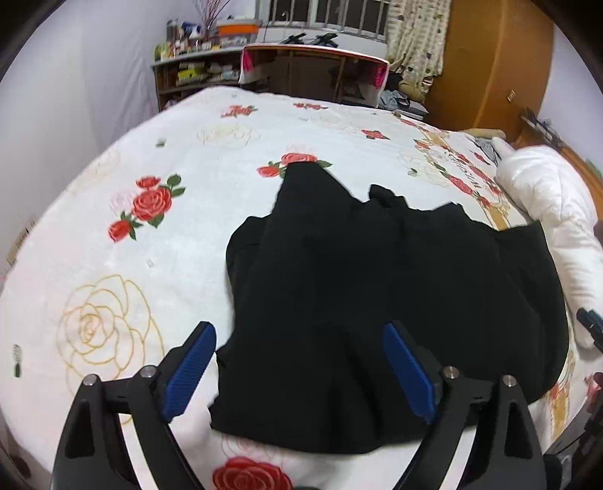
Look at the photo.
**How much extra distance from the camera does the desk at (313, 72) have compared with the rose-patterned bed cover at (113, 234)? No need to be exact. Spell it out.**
ninety-eight centimetres

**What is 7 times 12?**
84

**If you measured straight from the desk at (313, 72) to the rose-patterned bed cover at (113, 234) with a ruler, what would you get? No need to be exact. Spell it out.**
one hundred sixty-seven centimetres

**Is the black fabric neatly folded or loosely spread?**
Loosely spread

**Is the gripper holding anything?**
No, its jaws are open and nothing is held between them.

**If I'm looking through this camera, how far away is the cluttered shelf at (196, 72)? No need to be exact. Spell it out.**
one hundred twelve centimetres

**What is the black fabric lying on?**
A bed with a floral cover

